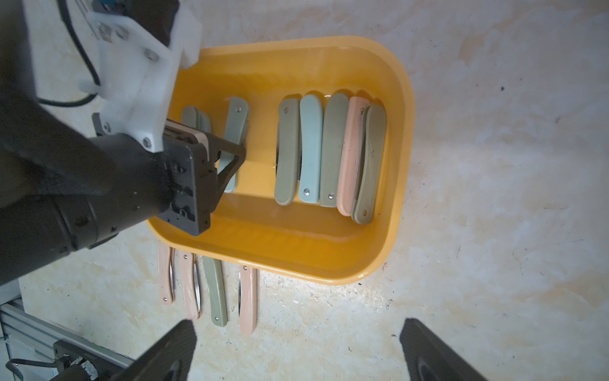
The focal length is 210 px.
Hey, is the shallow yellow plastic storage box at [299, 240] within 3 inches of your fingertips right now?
no
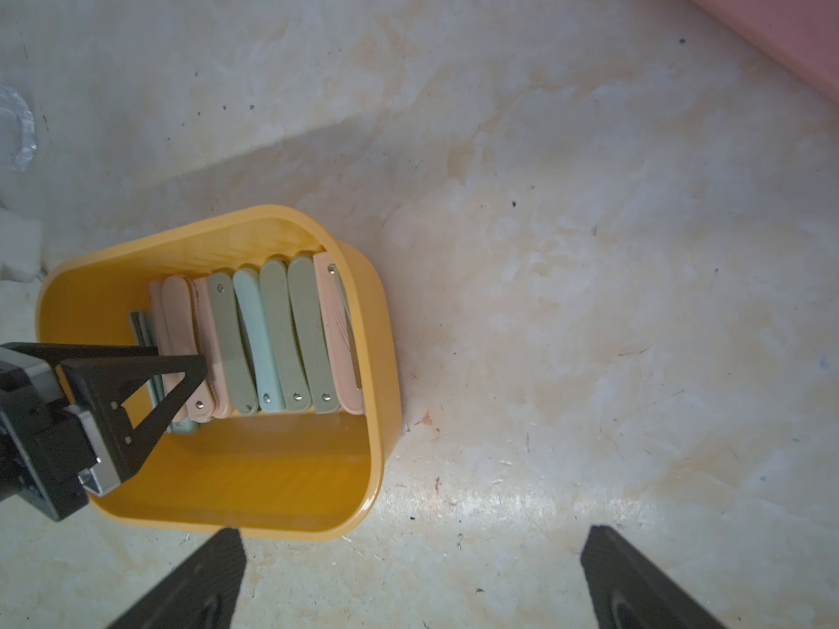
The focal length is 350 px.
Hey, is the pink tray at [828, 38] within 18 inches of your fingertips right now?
yes
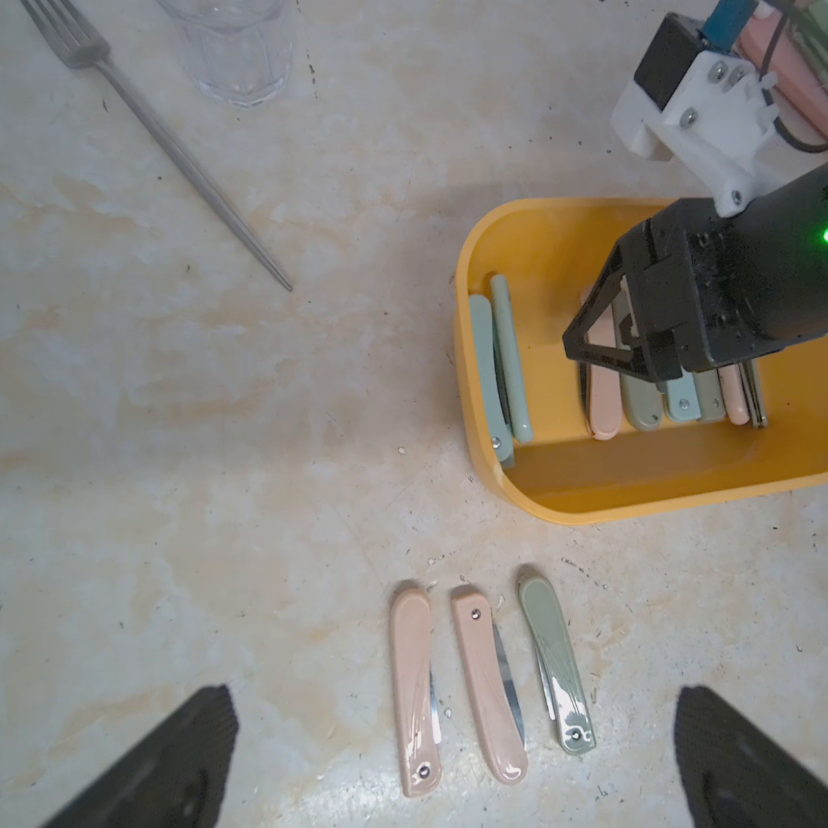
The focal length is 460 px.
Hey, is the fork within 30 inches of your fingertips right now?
yes
